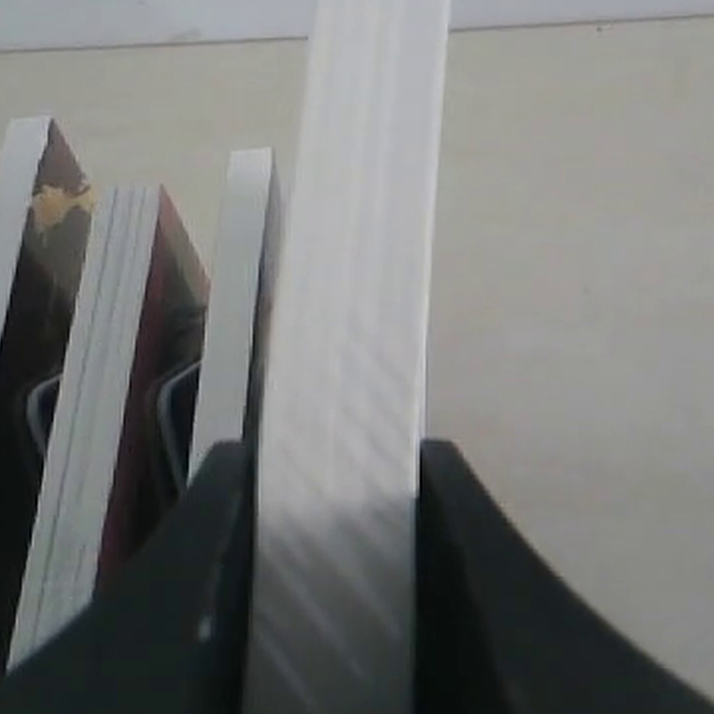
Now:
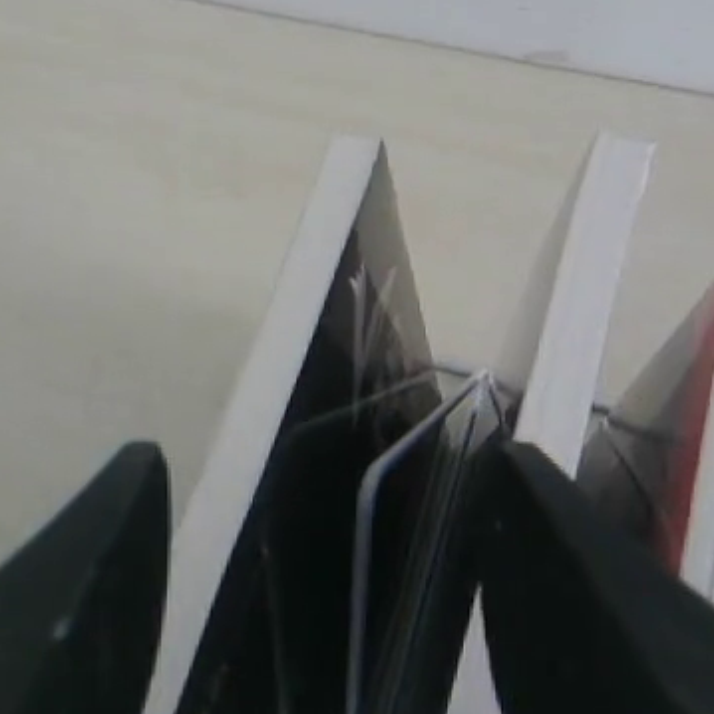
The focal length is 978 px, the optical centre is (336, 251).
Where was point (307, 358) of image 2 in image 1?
out of view
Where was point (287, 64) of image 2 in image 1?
out of view
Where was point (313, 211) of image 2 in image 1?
out of view
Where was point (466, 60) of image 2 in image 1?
[118, 54]
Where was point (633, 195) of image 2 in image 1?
[39, 159]
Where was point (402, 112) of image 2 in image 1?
[71, 112]
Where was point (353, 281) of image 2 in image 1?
out of view
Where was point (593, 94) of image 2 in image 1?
[226, 58]
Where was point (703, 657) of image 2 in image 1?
on the gripper
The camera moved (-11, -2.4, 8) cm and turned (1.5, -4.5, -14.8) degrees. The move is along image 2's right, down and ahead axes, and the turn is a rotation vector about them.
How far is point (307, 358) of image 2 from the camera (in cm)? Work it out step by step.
Match in image 1: out of view, so can't triangulate
Depth by eye ≈ 18.2 cm
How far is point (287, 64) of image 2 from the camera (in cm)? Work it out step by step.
Match in image 1: out of view, so can't triangulate
Depth by eye ≈ 48.2 cm
